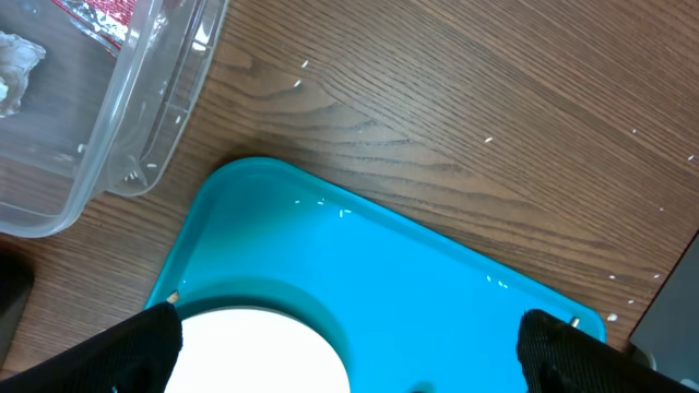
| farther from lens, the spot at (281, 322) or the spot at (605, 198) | The spot at (605, 198) |
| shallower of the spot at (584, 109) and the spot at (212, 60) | The spot at (212, 60) |
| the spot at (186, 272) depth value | 28 centimeters |
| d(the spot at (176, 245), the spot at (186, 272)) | 3 centimeters |
